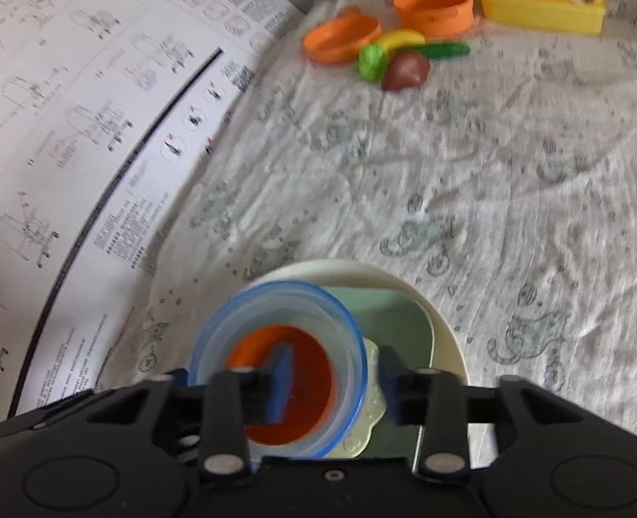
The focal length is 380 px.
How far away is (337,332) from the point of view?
7.24 inches

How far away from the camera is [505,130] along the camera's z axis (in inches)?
10.37

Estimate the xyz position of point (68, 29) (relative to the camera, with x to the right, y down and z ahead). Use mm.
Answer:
(-339, -307, 349)

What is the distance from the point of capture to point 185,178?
407mm

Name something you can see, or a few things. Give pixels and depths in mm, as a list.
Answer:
- plates (415, 298): 210 mm
- blue bowl (238, 328): 210 mm

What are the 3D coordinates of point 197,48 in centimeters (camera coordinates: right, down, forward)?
(-16.8, -28.6, 43.8)

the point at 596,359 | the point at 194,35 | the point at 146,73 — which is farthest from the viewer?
the point at 194,35

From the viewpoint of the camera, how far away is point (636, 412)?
14.3 cm

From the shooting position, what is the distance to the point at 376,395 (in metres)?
0.199

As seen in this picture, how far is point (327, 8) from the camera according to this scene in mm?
453

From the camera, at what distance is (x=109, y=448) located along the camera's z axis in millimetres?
55

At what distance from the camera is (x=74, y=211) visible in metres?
0.344

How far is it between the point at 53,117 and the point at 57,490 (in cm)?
45.2

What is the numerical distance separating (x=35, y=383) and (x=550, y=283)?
483 millimetres

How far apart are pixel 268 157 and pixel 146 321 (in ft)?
0.630

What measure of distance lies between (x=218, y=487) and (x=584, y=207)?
265 millimetres

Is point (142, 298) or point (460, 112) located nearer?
point (460, 112)

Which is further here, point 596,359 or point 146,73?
point 146,73
